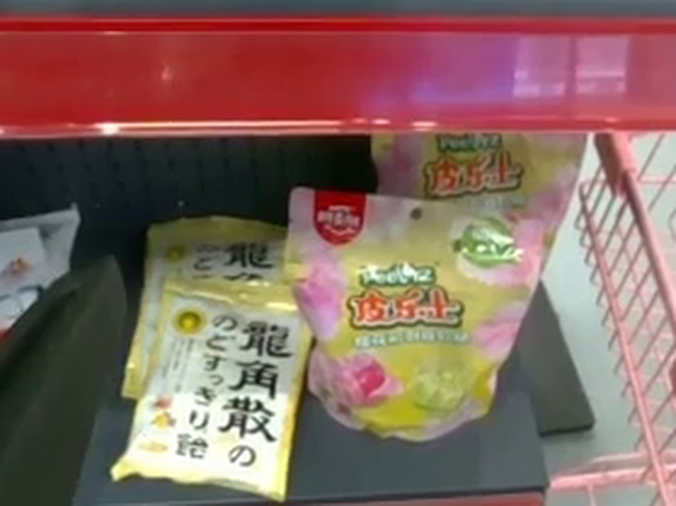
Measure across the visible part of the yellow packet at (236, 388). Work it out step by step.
Physical size ≈ 11.9 cm
Edge pixels: (151, 375), (300, 398)
Size in pixels = √((300 − 151)² + (398 − 375)²) = 151 px
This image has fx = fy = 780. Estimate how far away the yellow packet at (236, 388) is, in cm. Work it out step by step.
Depth = focal length × physical size ÷ size in pixels = 780 × 11.9 ÷ 151 = 61.5 cm
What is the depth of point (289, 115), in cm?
27.4
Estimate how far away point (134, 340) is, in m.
0.650
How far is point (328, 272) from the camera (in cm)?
53.5
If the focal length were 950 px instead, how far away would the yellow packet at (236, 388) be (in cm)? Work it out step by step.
Depth = focal length × physical size ÷ size in pixels = 950 × 11.9 ÷ 151 = 74.9 cm
